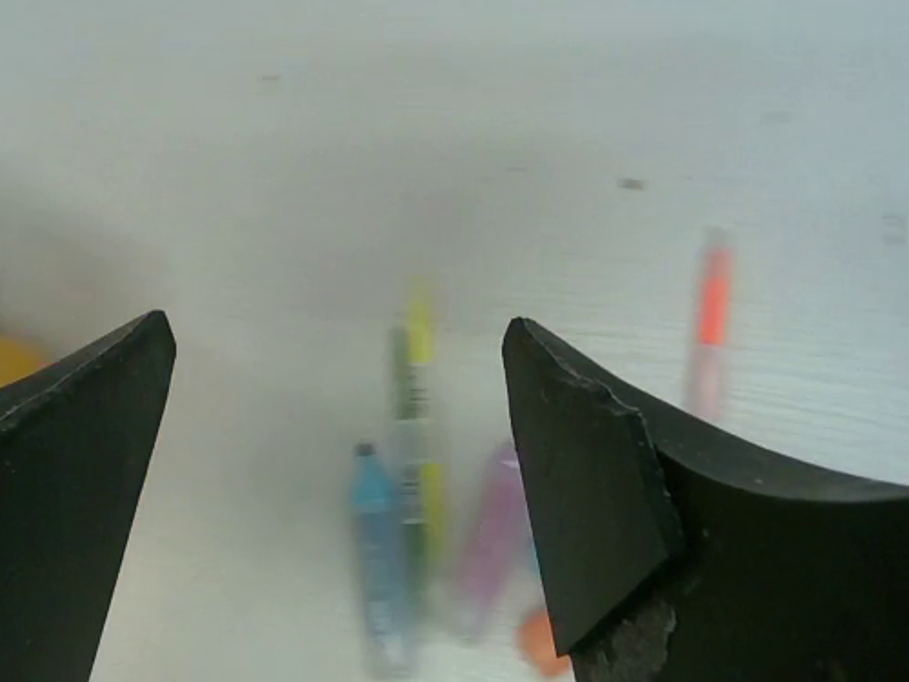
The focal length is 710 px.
Question: How far do I shift left or right to line up with the blue pen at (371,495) (cm)? Positive means left.
Answer: -0.9

Question: How far do I shift left or right to line up with the purple marker (cm)? Use signs: + is left.
Answer: -6.8

Question: The blue pen — how far ahead of the fingertips along the approach axis (cm)?
Answer: 4.9

Question: What's the approach distance from the fingertips to the purple marker (cm)?
Answer: 2.7

